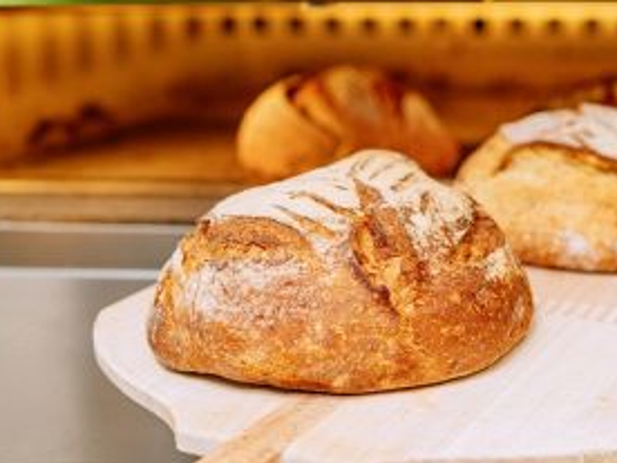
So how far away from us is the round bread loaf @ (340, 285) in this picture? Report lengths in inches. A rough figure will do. 45 inches
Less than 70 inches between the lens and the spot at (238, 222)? yes
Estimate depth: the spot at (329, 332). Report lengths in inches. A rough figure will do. 44 inches
